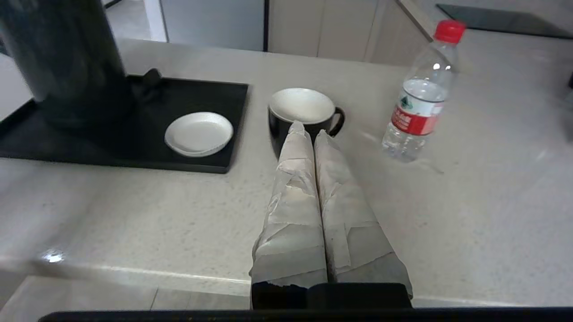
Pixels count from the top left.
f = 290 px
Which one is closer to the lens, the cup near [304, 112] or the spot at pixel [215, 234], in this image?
the spot at pixel [215, 234]
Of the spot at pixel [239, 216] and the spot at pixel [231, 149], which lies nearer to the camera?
the spot at pixel [239, 216]
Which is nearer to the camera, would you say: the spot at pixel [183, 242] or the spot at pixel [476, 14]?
the spot at pixel [183, 242]
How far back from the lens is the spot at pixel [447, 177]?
44.5 cm
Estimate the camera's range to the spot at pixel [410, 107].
39.0 cm
